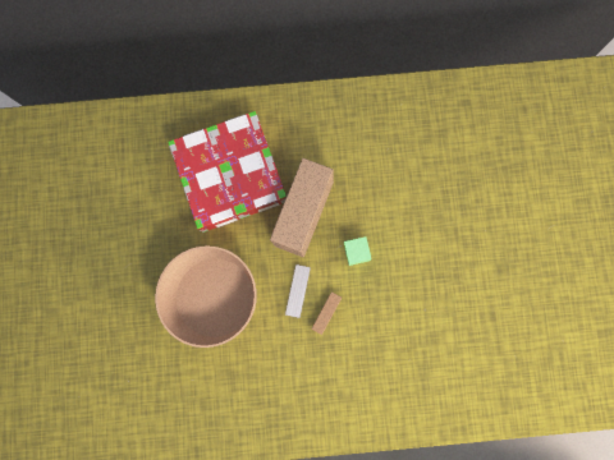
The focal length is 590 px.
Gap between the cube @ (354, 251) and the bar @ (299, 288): 2.3 inches
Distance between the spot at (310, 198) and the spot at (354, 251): 4.1 inches
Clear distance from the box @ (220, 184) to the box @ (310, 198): 0.3 inches
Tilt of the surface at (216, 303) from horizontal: 0°
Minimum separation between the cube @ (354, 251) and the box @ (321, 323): 1.9 inches
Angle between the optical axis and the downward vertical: 9°
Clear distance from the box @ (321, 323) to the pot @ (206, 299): 3.4 inches
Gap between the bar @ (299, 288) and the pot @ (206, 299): 1.9 inches
